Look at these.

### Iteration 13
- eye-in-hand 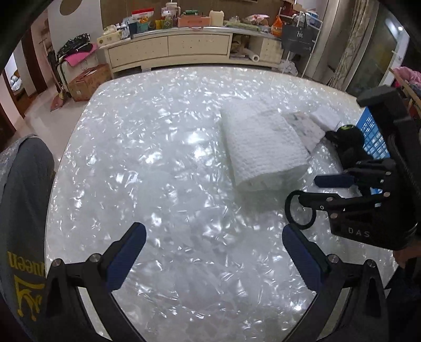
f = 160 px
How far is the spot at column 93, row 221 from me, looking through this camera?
Approx. 14.1 centimeters
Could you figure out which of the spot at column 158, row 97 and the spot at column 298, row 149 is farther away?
The spot at column 158, row 97
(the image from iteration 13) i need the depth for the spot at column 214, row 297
Approx. 11.9 centimeters
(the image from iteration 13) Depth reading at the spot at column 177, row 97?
Approx. 26.2 centimeters

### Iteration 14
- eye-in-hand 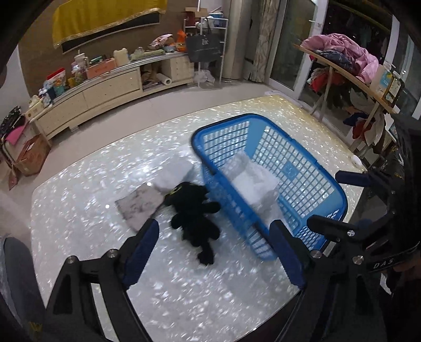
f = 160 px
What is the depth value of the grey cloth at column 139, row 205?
Approx. 30.8 centimeters
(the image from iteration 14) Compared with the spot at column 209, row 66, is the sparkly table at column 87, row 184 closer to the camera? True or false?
True
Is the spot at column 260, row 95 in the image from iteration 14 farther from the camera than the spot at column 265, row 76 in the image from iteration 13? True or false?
True
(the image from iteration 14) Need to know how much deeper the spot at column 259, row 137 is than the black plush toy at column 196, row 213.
Approx. 7.4 centimeters
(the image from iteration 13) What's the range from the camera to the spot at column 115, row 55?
Approx. 90.5 centimeters
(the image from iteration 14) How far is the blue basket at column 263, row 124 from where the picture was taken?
Approx. 32.2 centimeters
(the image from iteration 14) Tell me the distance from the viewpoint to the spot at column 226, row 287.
Approx. 23.9 centimeters
